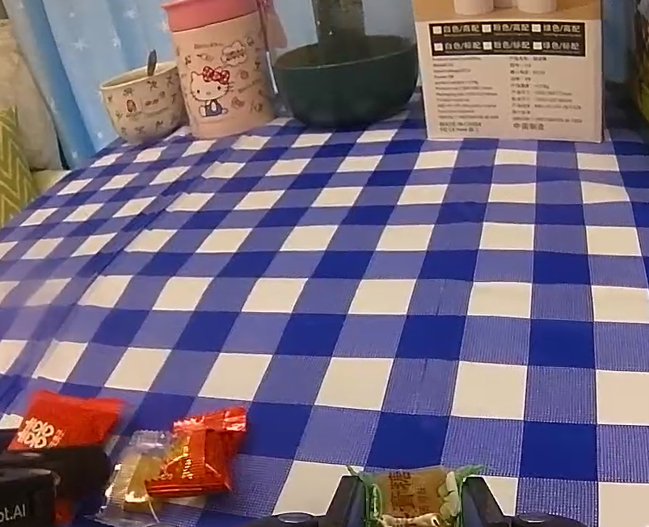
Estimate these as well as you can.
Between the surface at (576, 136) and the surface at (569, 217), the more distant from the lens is the surface at (576, 136).
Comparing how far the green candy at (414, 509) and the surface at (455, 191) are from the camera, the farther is the surface at (455, 191).
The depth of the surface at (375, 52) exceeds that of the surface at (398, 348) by 235mm.
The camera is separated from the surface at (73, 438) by 218mm.
